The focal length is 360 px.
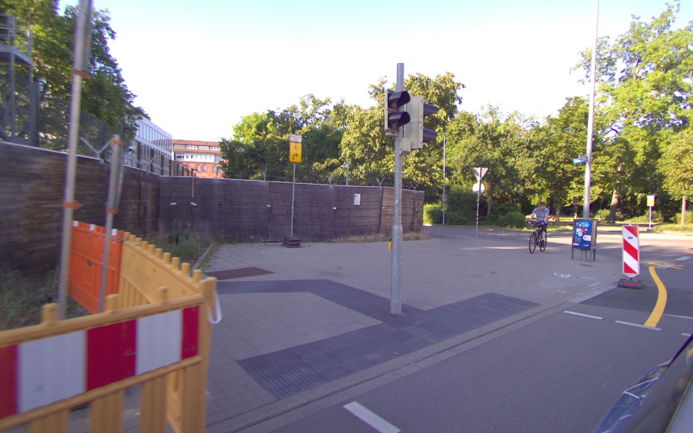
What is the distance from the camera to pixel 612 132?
38276 millimetres

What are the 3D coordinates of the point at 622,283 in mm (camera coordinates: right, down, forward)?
(5891, 1376, 7852)

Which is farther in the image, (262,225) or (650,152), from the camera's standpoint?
(650,152)

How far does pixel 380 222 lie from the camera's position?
1529 cm

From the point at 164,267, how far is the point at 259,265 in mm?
1987

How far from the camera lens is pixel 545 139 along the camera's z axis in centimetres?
3302

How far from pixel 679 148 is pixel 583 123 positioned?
288 inches

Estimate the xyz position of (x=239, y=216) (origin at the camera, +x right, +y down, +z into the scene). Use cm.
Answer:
(-367, 0, 1246)

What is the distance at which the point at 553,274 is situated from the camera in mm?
8607

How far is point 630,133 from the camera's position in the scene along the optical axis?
3490 cm

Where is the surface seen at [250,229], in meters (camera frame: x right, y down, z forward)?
(-3.33, 0.43, 12.63)

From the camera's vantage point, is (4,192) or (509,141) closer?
(4,192)

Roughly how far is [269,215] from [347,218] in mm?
3145

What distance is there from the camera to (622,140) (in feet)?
116

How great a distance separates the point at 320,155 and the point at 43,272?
2222cm

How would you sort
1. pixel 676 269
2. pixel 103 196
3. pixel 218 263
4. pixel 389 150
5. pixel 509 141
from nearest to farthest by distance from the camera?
pixel 103 196 → pixel 218 263 → pixel 676 269 → pixel 389 150 → pixel 509 141

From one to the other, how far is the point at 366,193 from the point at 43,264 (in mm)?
11108

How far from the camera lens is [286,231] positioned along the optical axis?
13169mm

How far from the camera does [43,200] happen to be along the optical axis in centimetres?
528

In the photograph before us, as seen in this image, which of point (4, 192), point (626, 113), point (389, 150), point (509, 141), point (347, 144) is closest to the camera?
point (4, 192)

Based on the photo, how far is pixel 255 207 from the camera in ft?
41.6

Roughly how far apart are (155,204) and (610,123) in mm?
43339
